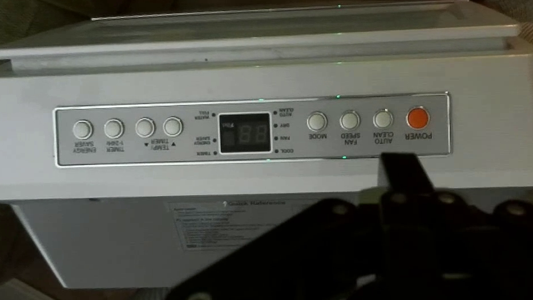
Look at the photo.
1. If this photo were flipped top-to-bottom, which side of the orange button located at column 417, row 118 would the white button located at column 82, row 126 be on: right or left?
Left
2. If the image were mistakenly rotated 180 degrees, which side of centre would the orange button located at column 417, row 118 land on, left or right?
Left
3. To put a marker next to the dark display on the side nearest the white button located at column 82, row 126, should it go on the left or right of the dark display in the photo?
Left
